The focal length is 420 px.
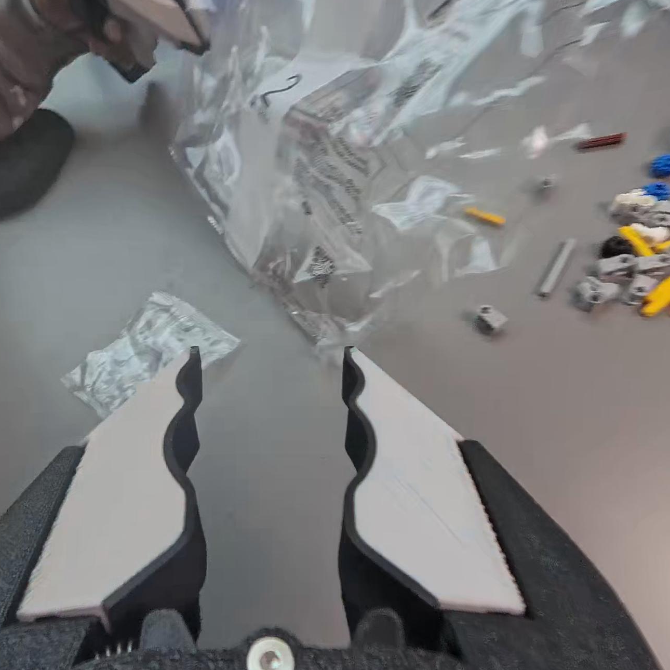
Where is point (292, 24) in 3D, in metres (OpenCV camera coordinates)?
(-0.024, -0.143, 0.219)

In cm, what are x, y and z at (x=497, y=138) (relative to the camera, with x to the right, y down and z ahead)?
(10.1, -12.3, 31.5)

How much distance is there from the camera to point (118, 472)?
0.248ft

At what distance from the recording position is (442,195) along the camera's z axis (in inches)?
7.34

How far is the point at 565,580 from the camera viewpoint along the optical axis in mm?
66

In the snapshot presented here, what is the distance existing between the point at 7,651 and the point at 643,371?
0.257 metres

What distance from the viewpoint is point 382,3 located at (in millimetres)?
186

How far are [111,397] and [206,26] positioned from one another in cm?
23.4

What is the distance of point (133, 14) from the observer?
279 millimetres

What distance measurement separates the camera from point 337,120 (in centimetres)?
18.8

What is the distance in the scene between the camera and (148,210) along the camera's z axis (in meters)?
0.326

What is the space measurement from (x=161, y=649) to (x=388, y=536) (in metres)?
0.039

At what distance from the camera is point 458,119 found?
6.68 inches

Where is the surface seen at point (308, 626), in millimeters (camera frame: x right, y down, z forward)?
(-12, 129, 167)

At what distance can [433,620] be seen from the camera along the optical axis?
0.060 m
